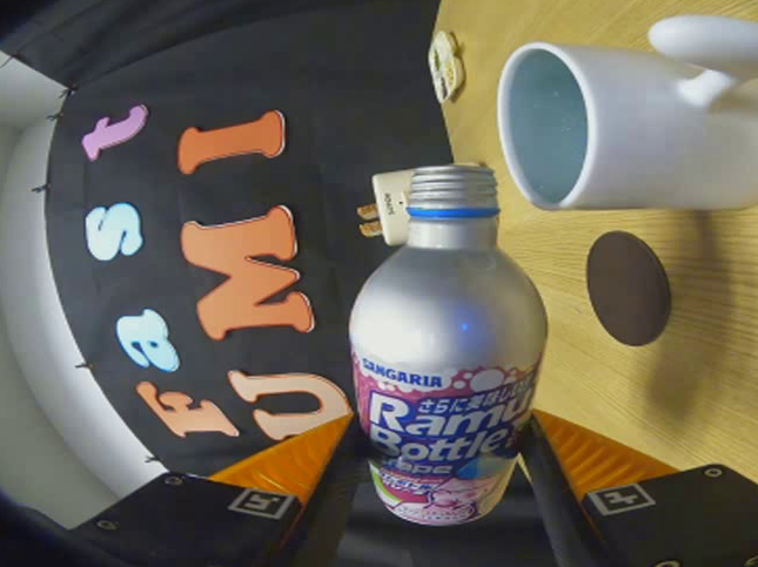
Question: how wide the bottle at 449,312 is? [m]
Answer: 0.059m

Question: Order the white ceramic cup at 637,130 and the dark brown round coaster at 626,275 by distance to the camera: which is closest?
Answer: The white ceramic cup

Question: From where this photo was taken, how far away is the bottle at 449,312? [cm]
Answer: 10.1cm

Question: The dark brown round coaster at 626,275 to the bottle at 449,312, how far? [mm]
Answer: 206mm

